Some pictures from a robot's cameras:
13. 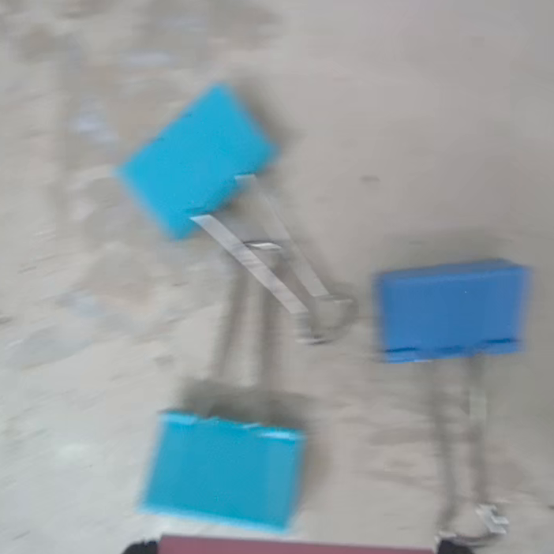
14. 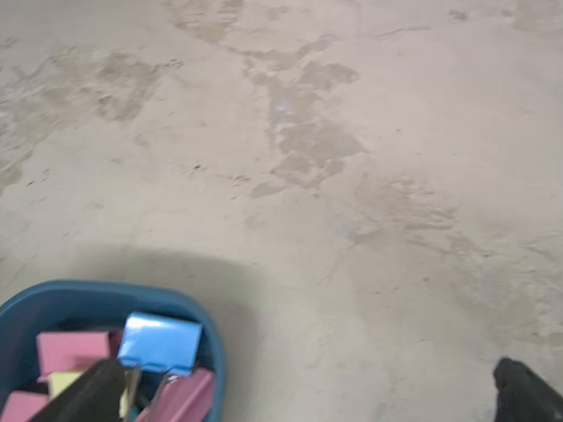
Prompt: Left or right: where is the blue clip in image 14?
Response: left

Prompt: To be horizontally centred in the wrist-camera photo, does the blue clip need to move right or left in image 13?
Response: left

